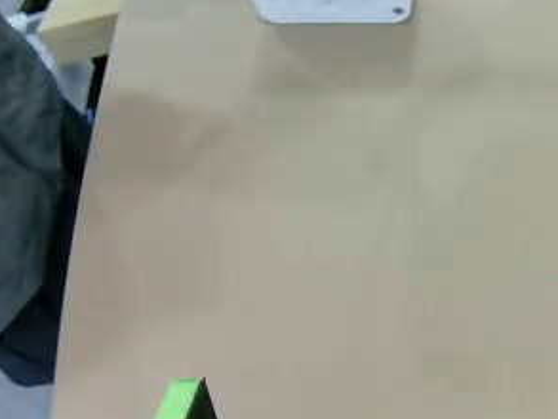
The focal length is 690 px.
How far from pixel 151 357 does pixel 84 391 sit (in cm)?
6.2

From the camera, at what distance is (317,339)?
1.568 ft

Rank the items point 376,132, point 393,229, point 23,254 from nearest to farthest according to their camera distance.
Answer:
point 393,229 → point 376,132 → point 23,254

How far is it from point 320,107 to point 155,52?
0.183 m

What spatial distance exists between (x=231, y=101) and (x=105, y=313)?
0.204 m

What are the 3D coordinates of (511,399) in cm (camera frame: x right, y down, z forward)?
(14.9, 12.6, 42.4)

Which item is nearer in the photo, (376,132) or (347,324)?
(347,324)

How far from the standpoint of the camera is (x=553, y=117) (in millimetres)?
500

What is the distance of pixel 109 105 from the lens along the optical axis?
2.045 ft

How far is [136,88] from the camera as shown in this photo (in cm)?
62.3

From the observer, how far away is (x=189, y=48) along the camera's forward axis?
2.053 feet

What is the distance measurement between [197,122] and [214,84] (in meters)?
0.039

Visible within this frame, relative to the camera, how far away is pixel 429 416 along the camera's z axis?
17.12 inches

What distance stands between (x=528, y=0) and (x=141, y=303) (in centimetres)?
40.9

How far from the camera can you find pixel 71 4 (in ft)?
5.663

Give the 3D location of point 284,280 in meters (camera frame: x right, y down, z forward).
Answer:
(0.004, 0.052, 0.504)

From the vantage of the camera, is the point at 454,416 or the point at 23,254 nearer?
the point at 454,416

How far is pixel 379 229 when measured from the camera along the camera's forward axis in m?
0.501

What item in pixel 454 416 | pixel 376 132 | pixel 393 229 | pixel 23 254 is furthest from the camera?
pixel 23 254

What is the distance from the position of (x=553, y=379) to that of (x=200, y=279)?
26.5 centimetres

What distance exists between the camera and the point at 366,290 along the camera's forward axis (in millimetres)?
483

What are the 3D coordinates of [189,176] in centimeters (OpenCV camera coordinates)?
(-7.4, -2.7, 56.5)

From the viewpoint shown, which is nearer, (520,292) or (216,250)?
(520,292)
